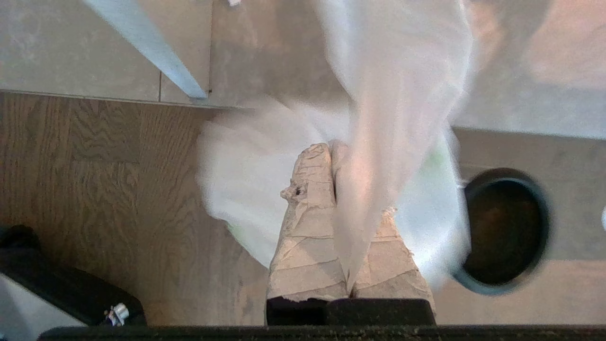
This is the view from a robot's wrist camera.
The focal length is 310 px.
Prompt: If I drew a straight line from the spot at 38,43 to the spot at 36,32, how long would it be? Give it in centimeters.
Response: Roughly 2.1 centimeters

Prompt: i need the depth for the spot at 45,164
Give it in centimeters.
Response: Roughly 62.1 centimeters

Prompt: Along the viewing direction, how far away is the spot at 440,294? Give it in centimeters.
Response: Roughly 79.8 centimeters

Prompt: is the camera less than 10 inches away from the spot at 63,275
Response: No

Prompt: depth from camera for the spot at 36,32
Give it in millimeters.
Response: Roughly 603 millimeters

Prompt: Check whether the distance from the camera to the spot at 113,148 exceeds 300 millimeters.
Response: Yes

